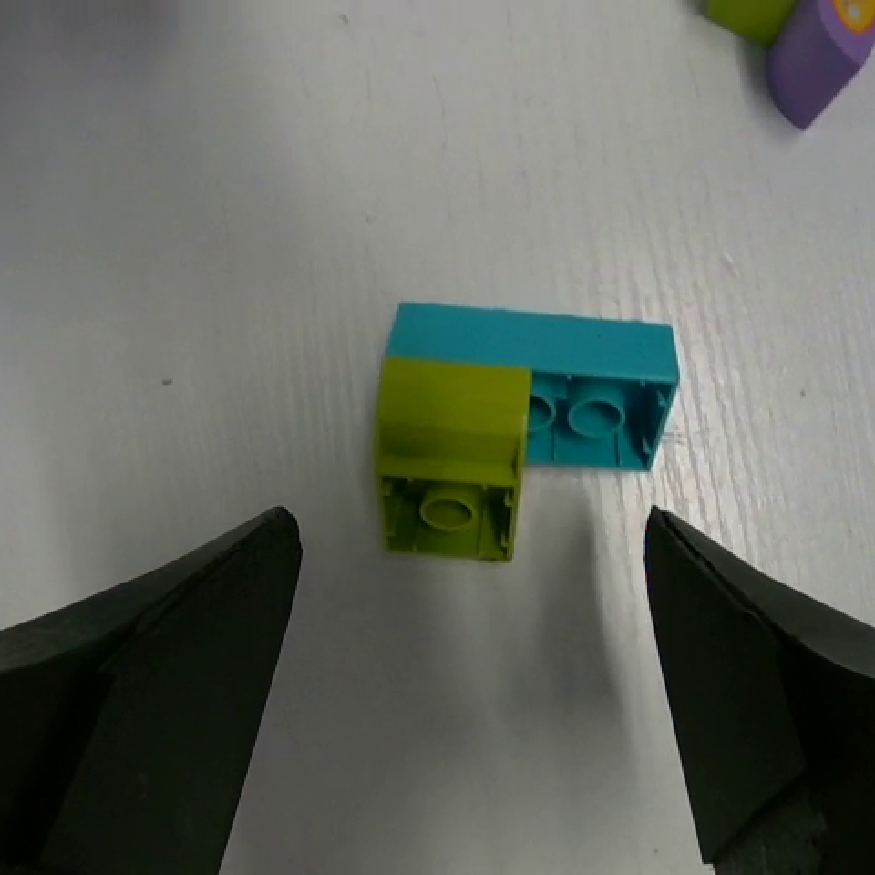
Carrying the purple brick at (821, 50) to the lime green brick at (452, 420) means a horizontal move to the left in the frame.
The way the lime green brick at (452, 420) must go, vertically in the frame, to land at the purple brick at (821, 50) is up.
